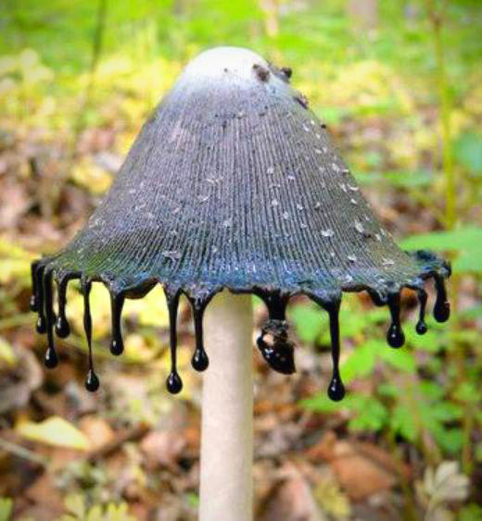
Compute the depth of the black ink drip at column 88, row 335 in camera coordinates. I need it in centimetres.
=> 12.1
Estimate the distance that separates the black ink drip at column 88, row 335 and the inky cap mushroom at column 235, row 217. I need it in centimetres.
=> 2.2
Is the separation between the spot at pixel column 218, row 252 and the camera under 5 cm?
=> Nope
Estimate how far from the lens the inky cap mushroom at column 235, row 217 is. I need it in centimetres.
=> 12.1
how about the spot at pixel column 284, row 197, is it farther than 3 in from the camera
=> Yep
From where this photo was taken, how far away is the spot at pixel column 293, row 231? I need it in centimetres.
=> 12.1
